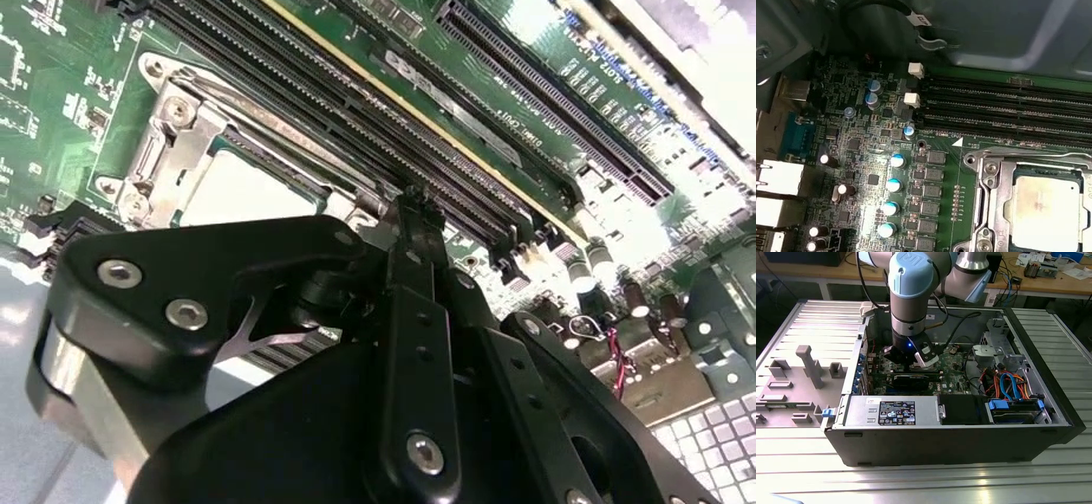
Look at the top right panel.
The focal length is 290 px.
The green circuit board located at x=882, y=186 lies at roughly 18.1 cm from the camera.
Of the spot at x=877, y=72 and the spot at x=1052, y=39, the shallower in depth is the spot at x=1052, y=39.
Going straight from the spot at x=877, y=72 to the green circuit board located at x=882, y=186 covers 7.7 cm.
